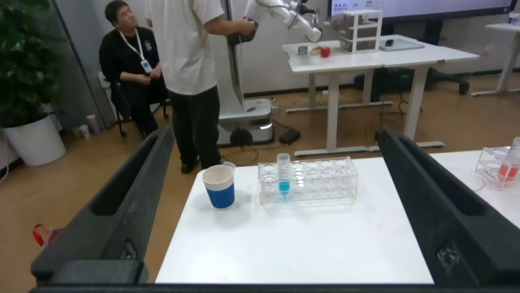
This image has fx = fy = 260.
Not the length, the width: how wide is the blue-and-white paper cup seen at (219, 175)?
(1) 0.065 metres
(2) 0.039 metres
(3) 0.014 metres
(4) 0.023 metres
1
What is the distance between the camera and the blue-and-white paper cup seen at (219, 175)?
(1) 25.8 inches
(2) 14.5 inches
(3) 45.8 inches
1
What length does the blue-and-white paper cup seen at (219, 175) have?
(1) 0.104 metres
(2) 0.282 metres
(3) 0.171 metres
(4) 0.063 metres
1
